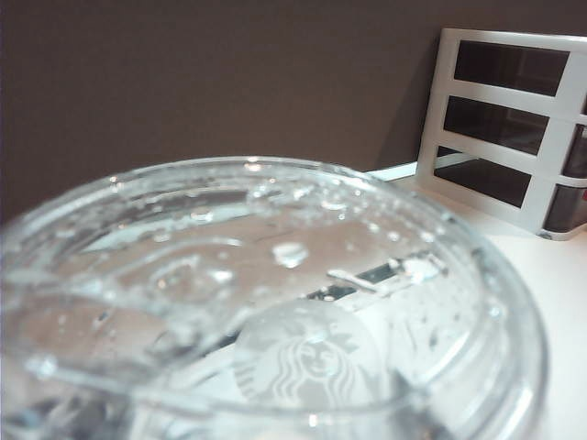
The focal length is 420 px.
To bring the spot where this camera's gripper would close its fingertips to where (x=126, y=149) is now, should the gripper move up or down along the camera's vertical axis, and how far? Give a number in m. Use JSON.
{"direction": "up", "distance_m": 0.086}

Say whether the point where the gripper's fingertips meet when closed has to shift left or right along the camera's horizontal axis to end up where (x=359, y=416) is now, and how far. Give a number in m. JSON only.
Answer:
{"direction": "right", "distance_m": 0.035}

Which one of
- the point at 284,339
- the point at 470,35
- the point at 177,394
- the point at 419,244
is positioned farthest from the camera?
the point at 470,35

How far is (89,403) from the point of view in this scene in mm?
182

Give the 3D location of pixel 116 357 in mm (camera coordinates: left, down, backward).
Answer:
(93, 69, -212)

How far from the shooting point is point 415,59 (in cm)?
39.5

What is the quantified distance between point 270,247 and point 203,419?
0.514 feet

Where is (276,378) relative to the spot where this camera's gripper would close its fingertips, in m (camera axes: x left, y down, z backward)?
(0.003, 0.039, -0.110)

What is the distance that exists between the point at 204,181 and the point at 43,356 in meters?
0.165

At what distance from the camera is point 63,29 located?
23.2 centimetres

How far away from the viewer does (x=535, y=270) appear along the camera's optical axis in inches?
12.13

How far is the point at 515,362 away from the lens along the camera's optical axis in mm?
222

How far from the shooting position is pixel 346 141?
391 mm

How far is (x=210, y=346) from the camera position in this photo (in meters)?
0.222

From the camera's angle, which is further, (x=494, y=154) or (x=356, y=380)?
(x=494, y=154)

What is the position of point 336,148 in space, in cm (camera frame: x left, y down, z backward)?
(-3.2, -6.7, -38.7)

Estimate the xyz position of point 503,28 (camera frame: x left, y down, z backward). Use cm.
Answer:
(-21.9, -20.8, -45.2)

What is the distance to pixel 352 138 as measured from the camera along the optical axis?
39.4 cm

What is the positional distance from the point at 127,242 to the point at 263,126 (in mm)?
136

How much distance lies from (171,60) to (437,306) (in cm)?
23.2

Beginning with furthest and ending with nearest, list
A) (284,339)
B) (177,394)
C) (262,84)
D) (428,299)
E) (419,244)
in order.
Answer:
(419,244) → (262,84) → (428,299) → (284,339) → (177,394)

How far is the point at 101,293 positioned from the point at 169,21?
17.4cm

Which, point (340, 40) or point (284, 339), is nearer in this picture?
point (284, 339)

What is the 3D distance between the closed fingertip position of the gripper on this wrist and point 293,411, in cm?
10.4

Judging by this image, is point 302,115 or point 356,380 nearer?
point 356,380

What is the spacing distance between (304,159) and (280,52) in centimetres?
9.5

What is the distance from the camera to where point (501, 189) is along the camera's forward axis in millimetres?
385
